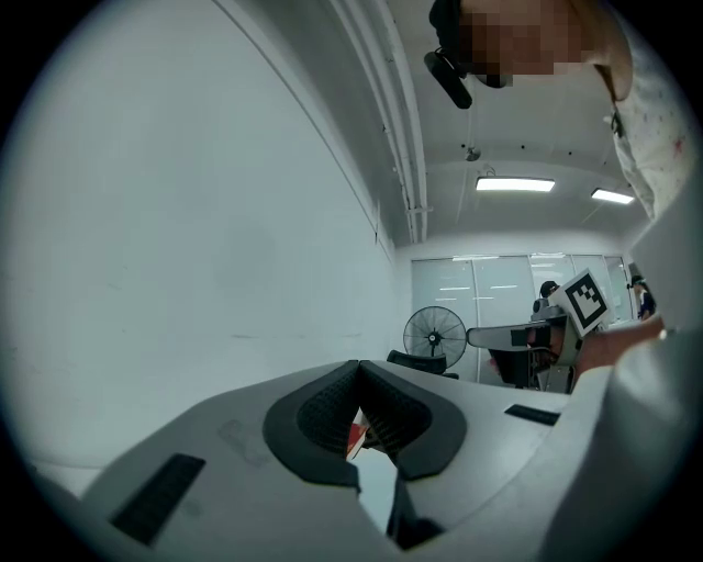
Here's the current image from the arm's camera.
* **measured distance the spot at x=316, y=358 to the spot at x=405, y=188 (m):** 1.9
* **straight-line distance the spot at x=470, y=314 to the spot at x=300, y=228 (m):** 2.6
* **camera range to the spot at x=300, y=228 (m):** 0.7
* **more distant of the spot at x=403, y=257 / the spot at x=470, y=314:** spot at x=403, y=257
